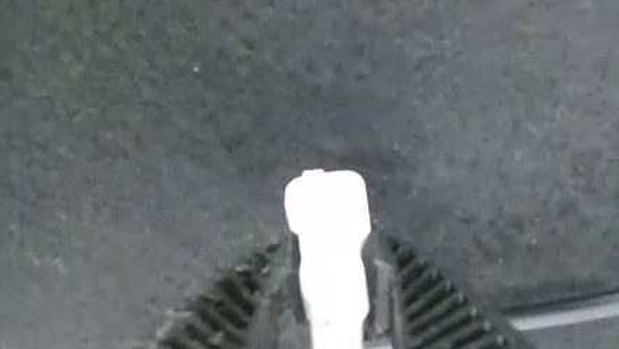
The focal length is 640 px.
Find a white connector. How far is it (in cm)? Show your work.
Location: (327, 214)
Opposite edges: (302, 297), (368, 287)
Size in the image = sqrt((368 - 302)**2 + (297 - 287)**2) = 67 px
True size ~ 1.3 cm
Depth = focal length * true size / size in the image = 640 * 1.3 / 67 = 12.4 cm
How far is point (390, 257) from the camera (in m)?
0.12
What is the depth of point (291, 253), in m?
0.12
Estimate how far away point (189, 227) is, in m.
0.14
